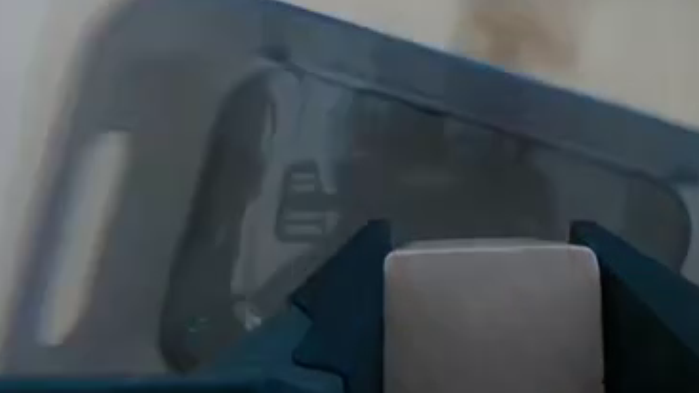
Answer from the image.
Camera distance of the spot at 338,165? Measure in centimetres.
I'd say 23.3 centimetres.
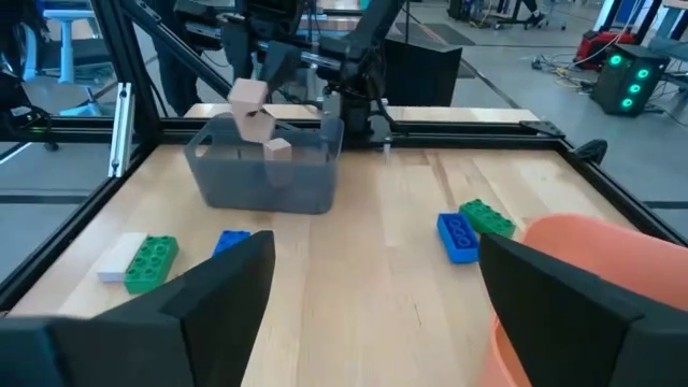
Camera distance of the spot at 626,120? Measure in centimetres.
I'd say 271.9 centimetres.
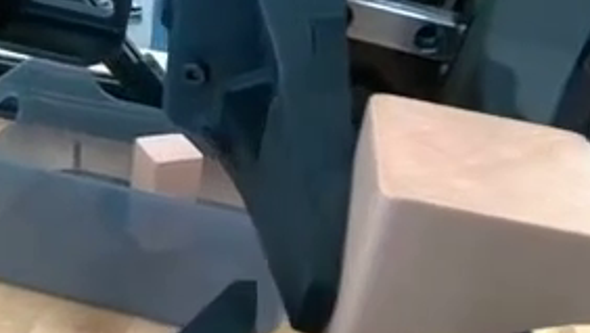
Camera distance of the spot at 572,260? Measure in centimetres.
I'd say 7.4 centimetres.
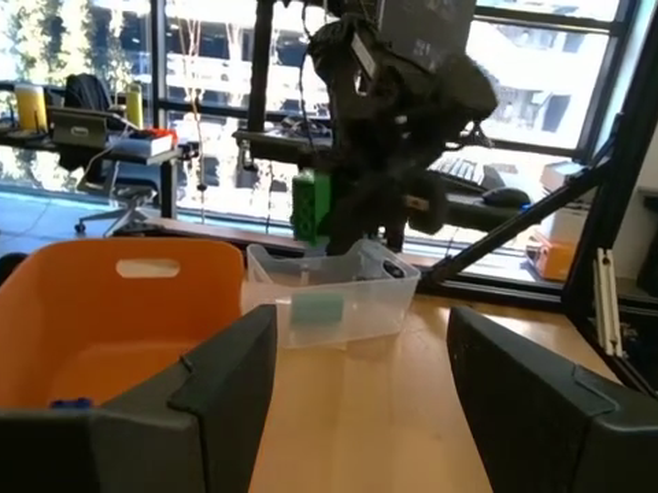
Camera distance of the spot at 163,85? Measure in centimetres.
I'd say 317.3 centimetres.
